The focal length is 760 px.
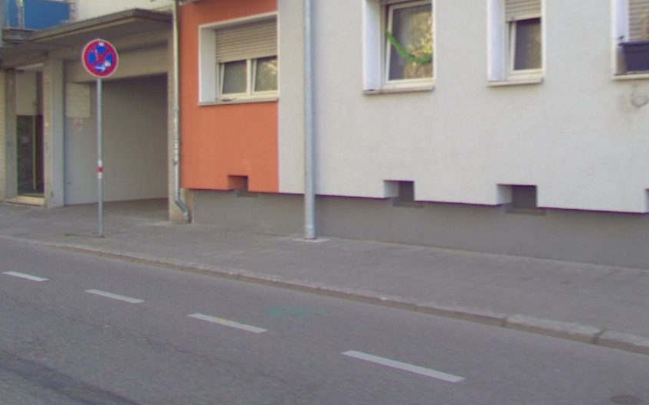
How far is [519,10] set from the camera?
9.07 m

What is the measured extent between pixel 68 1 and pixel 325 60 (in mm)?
8536

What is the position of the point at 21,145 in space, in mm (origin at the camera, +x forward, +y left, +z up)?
(20299, 7657, 1475)

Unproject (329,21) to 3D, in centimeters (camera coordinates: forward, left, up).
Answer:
(1103, -9, 257)

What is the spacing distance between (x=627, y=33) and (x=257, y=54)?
21.5 feet

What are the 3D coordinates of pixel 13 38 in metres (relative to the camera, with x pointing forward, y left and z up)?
(16.23, 6.35, 3.31)

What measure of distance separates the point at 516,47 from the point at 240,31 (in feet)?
18.0

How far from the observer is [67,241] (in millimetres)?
13238

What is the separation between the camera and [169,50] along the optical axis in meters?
15.4

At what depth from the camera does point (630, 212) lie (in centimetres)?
796

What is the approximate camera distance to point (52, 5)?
1674 centimetres

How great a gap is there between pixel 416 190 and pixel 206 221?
5062mm

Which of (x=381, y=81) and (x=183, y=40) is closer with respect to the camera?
(x=381, y=81)

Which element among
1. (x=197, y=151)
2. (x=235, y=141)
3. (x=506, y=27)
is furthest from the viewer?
(x=197, y=151)

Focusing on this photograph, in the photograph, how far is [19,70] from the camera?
19.8m

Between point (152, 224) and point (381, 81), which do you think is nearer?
point (381, 81)

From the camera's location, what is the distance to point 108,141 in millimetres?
19266

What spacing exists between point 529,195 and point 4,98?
764 inches

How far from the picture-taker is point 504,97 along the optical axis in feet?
29.3

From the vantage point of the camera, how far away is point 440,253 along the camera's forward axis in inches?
383

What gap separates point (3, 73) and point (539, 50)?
15.2 meters

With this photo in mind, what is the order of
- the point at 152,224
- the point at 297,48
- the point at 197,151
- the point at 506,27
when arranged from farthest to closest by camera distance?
the point at 152,224
the point at 197,151
the point at 297,48
the point at 506,27

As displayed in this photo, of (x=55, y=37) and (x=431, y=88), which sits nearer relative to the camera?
(x=431, y=88)
